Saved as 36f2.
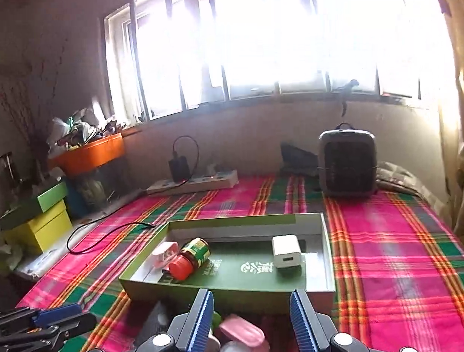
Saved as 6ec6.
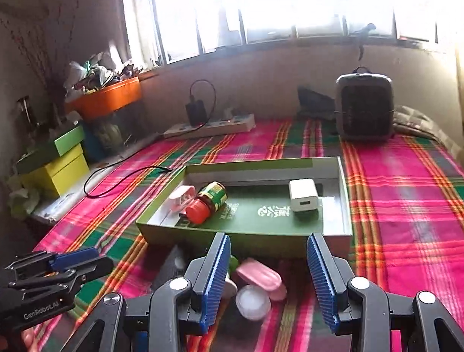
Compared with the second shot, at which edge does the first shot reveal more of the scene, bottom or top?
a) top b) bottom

a)

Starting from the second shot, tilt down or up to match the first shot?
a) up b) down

a)

